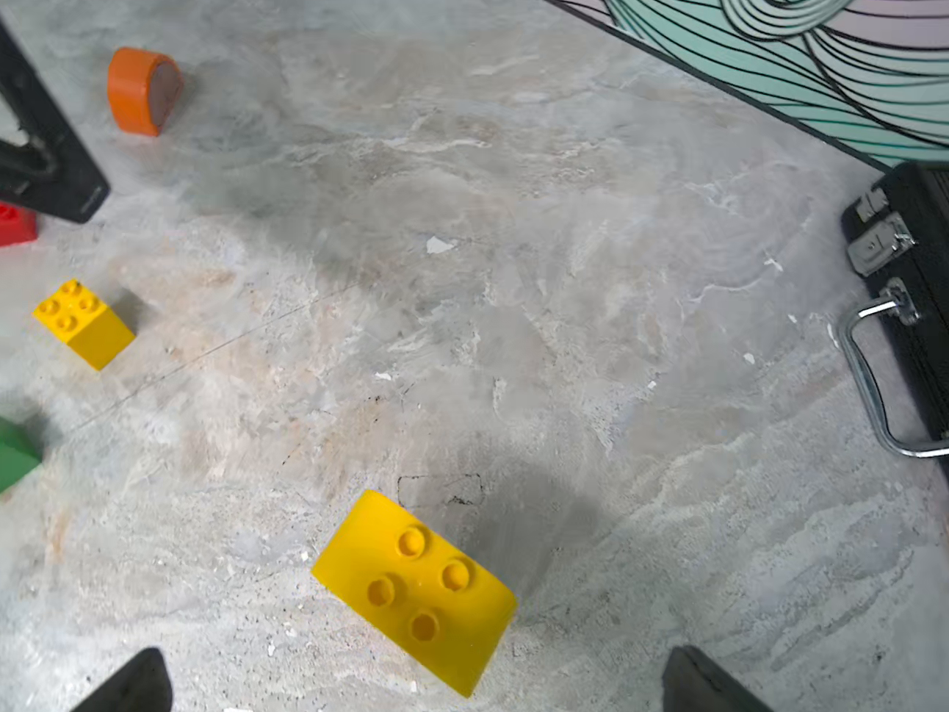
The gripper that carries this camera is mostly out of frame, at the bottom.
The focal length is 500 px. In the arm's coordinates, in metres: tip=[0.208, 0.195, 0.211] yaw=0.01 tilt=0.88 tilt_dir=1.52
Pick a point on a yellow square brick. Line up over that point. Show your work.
Yellow square brick: pixel (391, 567)
Going straight down, the gripper lands at: (399, 661)
Offset right in the picture ≈ -0.003 m
Offset up in the picture ≈ 0.025 m
Picture right, in the arm's axes = (cos(yaw), sin(yaw)) = (cos(0.01), sin(0.01)) = (1.000, 0.010)
Picture up, in the arm's axes = (-sin(yaw), cos(yaw)) = (-0.010, 1.000)
Move = offset right × picture right + offset up × picture up = -0.003 × (1.000, 0.010) + 0.025 × (-0.010, 1.000) = (-0.003, 0.025) m
Goal = tip + move = (0.208, 0.195) + (-0.003, 0.025) = (0.205, 0.220) m
Distance to move = √((-0.003)² + 0.025²) = 0.025 m
Already lined up (within 0.02 m)? 0.025 ≥ 0.02, so no
